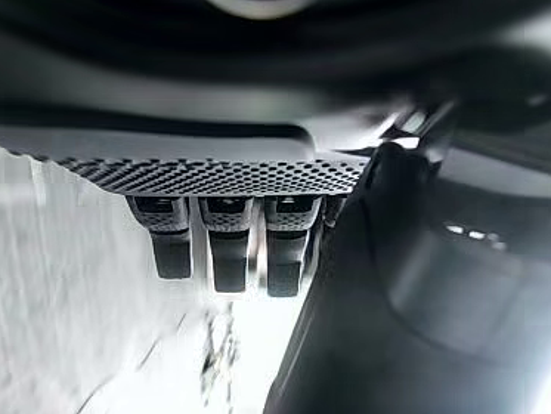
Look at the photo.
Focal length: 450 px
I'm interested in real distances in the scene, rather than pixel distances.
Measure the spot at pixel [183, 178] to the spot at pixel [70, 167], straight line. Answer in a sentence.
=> In the real scene, the spot at pixel [183, 178] and the spot at pixel [70, 167] are separated by 2.1 centimetres, point to point.
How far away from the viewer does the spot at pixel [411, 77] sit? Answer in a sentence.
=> In camera coordinates, the spot at pixel [411, 77] has a depth of 5.6 centimetres.
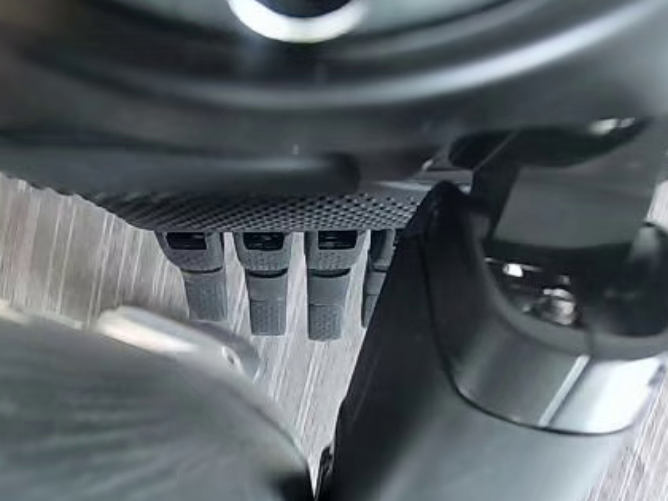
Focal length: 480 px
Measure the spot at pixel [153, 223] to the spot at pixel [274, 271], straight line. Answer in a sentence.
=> In the real scene, the spot at pixel [153, 223] and the spot at pixel [274, 271] are separated by 6.3 centimetres, point to point.
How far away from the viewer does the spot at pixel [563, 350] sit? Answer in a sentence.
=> In camera coordinates, the spot at pixel [563, 350] has a depth of 4.9 centimetres.
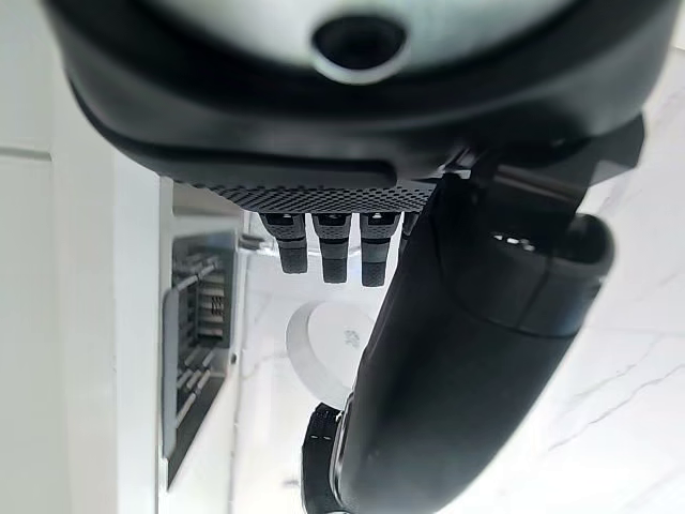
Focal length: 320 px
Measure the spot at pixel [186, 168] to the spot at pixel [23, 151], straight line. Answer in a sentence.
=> In the real scene, the spot at pixel [186, 168] and the spot at pixel [23, 151] are separated by 29.7 centimetres, point to point.
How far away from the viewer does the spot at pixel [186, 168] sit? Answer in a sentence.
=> In camera coordinates, the spot at pixel [186, 168] has a depth of 6.3 centimetres.
